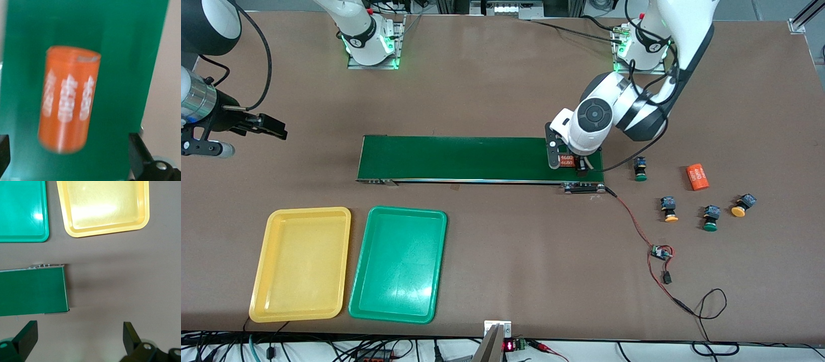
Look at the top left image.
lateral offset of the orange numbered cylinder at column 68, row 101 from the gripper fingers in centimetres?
0.1 centimetres left
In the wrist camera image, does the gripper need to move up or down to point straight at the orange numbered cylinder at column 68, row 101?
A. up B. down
A
